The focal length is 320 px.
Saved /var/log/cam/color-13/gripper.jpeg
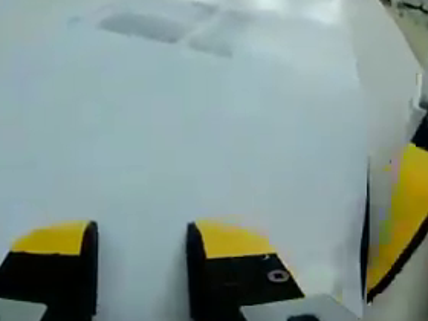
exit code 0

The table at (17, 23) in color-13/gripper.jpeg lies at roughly 0.275 metres from the camera.
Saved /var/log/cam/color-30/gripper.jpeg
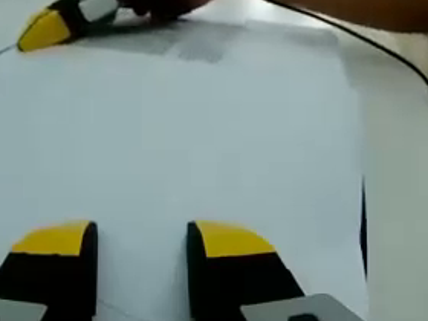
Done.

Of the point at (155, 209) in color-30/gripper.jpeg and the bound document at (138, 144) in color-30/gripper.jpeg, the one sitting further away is the bound document at (138, 144) in color-30/gripper.jpeg.
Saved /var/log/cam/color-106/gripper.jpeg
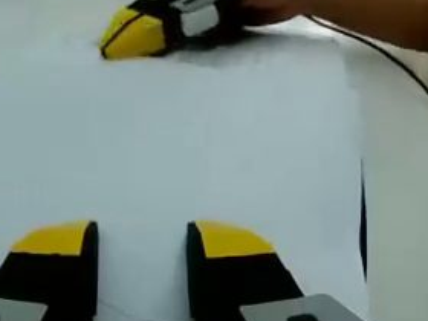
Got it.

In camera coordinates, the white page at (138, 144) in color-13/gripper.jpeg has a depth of 0.167 metres.
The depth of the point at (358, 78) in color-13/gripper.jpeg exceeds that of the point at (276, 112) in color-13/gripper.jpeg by 0.062 metres.
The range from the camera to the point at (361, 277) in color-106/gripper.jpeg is 0.120 metres.
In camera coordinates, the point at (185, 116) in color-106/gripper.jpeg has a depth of 0.199 metres.
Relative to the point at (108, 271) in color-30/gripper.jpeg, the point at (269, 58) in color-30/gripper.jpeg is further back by 0.172 metres.
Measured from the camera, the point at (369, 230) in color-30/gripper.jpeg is 0.143 metres away.
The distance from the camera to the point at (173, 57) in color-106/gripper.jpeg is 0.273 metres.
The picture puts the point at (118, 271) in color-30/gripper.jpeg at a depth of 0.113 metres.
